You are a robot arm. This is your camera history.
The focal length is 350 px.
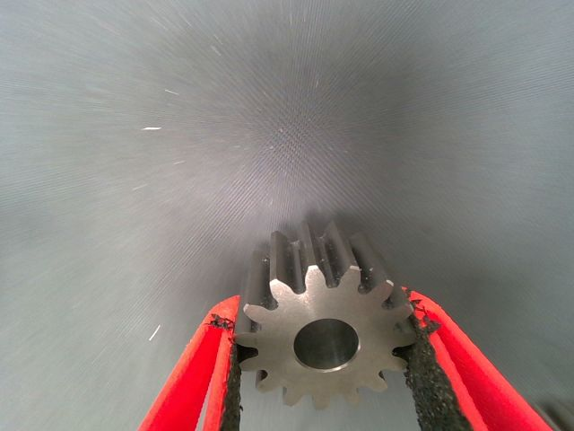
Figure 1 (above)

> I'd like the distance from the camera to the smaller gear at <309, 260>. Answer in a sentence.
Measured from the camera, the smaller gear at <309, 260> is 7.4 centimeters away.
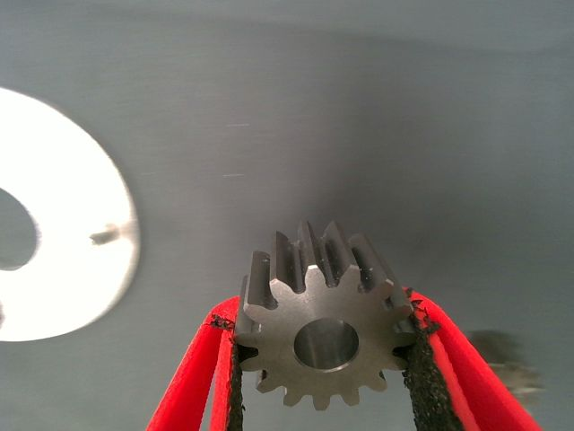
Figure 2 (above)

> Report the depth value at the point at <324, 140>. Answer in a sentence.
From the lens, the point at <324, 140> is about 17.6 centimeters away.
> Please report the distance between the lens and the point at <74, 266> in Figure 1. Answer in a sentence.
The depth at the point at <74, 266> in Figure 1 is 10.8 centimeters.
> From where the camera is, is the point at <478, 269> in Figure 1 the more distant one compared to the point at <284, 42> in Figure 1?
Yes
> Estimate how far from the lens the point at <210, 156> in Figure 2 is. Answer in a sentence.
The camera sees the point at <210, 156> in Figure 2 at a depth of 17.8 centimeters.
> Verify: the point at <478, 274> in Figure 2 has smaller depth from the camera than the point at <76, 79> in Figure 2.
No
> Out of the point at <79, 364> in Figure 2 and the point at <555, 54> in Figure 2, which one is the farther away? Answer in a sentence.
Looking at the point at <79, 364> in Figure 2 and the point at <555, 54> in Figure 2, the one further back is the point at <79, 364> in Figure 2.
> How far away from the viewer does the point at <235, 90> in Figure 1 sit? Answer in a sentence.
The camera sees the point at <235, 90> in Figure 1 at a depth of 9.4 centimeters.
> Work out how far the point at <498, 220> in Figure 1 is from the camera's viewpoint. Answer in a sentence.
Seen from the camera, the point at <498, 220> in Figure 1 lies at a depth of 11.0 centimeters.
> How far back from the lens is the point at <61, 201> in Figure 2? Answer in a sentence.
From the lens, the point at <61, 201> in Figure 2 is about 17.4 centimeters away.
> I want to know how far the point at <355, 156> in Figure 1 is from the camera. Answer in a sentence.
Relative to the camera, the point at <355, 156> in Figure 1 sits at a depth of 10.1 centimeters.
